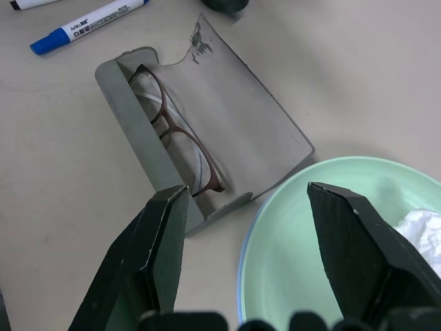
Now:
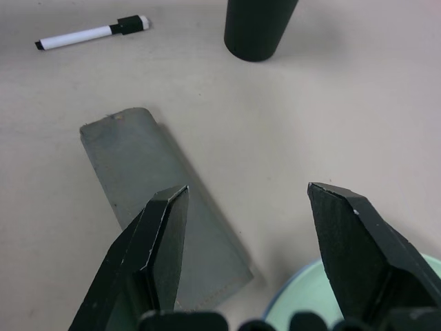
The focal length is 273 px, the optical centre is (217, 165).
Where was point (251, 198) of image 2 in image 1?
[238, 147]
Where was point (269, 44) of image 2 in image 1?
out of view
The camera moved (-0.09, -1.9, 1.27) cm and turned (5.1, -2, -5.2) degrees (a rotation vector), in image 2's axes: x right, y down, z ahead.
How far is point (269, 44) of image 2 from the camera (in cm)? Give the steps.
In image 1: out of view, so can't triangulate
Depth ≈ 24.9 cm
